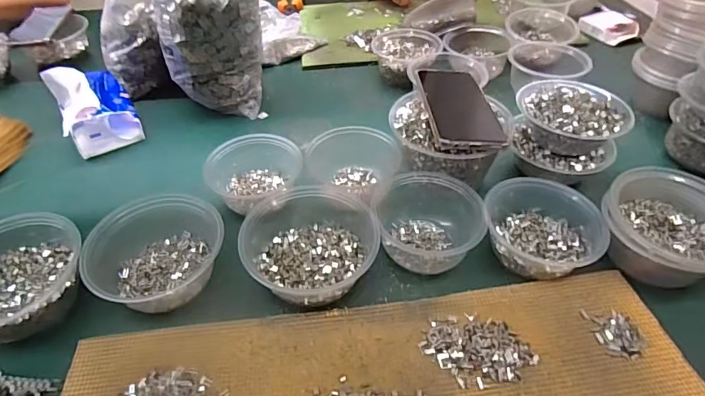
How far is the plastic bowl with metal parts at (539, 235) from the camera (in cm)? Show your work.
Opposite edges: (487, 228), (608, 228)
Actual size ≈ 12.5 cm
Apparent size = 608 - 487 = 121 px
Focal length ≈ 440 px
Distance = focal length * actual size / apparent size = 440 * 12.5 / 121 = 45.5 cm
